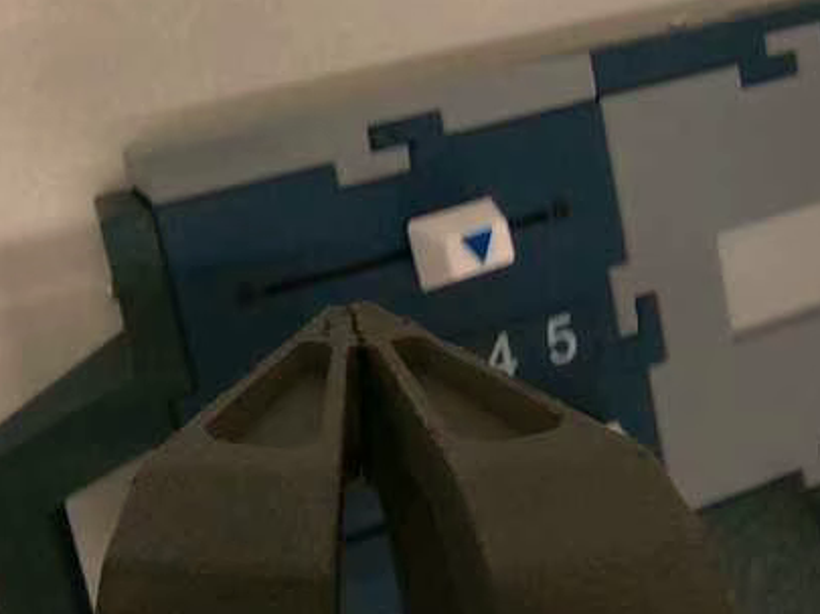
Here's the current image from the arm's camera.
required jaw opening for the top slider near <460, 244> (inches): 0.8
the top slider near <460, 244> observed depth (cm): 17.1
